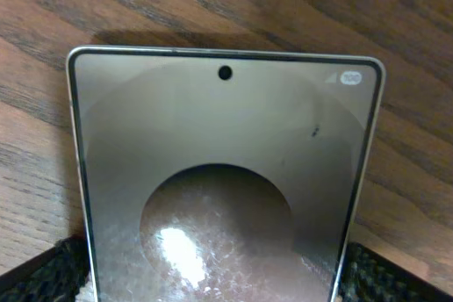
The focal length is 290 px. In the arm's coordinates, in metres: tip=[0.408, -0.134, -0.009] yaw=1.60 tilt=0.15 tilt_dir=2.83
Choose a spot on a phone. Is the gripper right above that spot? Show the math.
Phone: pixel (222, 133)
Going straight down, the gripper lands at: (209, 259)
Error right in the picture ≈ 0.003 m
Error up in the picture ≈ 0.044 m
Picture right, in the arm's axes = (cos(yaw), sin(yaw)) = (cos(1.60), sin(1.60)) = (-0.029, 1.000)
Picture up, in the arm's axes = (-sin(yaw), cos(yaw)) = (-1.000, -0.029)
Move = error right × picture right + error up × picture up = 0.003 × (-0.029, 1.000) + 0.044 × (-1.000, -0.029) = (-0.044, 0.002) m
New position = tip + move = (0.408, -0.134) + (-0.044, 0.002) = (0.364, -0.132) m
Distance to move = √((-0.044)² + 0.002²) = 0.044 m
Lined up (within 0.02 m)? 0.044 ≥ 0.02, so no
